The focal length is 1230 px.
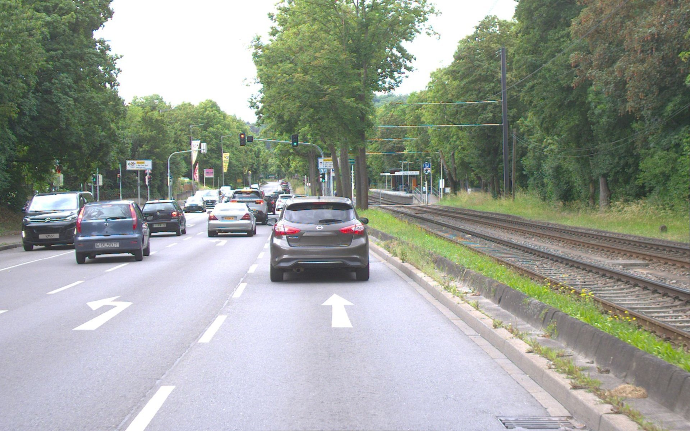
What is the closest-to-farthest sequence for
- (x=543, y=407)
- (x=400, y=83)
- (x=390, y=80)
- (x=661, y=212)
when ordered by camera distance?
(x=543, y=407)
(x=661, y=212)
(x=390, y=80)
(x=400, y=83)

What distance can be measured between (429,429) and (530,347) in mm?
3514

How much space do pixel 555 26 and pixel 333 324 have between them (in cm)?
4778

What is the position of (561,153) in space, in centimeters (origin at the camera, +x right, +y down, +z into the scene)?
(1335, -347, 7519)

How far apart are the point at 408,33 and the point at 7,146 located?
26359 millimetres

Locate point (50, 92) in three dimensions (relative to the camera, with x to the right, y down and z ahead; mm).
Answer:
(-13176, -5297, 55488)

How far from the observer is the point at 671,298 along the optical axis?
19227 millimetres

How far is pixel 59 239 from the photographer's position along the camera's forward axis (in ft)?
133

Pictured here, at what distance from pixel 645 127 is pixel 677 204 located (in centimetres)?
341

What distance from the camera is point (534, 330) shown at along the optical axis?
41.6ft

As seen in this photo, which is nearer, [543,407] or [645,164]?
[543,407]

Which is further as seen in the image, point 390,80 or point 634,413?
point 390,80

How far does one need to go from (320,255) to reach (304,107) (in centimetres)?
4336

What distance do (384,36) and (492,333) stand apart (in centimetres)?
5178

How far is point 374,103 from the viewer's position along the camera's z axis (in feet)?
211

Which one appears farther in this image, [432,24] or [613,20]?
[432,24]

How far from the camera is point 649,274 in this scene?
79.1 feet

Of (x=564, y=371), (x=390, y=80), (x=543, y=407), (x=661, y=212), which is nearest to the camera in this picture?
(x=543, y=407)

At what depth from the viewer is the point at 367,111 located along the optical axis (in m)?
63.7

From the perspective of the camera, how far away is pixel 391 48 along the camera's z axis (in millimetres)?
65831

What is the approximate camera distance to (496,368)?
11.1 meters

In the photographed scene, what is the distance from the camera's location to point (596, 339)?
10.5 metres

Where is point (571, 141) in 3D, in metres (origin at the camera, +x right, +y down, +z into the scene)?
(12.01, -3.63, 64.74)
